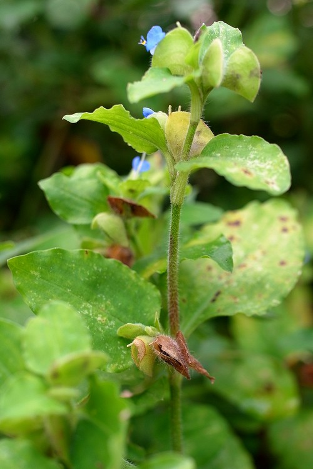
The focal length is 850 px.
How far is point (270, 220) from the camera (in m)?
0.30
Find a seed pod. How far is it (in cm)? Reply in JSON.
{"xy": [178, 354], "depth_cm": 22.7}
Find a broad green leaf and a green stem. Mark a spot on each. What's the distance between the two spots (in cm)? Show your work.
Broad green leaf: pixel (89, 294), depth ≈ 23.9 cm
Green stem: pixel (174, 262), depth ≈ 23.9 cm
Difference in the image plane ≈ 2.6 cm
Depth difference = 23.9 - 23.9 = 0.0 cm
Distance = sqrt(difference in the image plane^2 + depth difference^2) = sqrt(2.6^2 + 0.0^2) = 2.6 cm
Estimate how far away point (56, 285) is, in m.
0.24
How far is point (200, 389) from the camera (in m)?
0.35
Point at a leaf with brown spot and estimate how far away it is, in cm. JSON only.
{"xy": [248, 255], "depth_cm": 28.5}
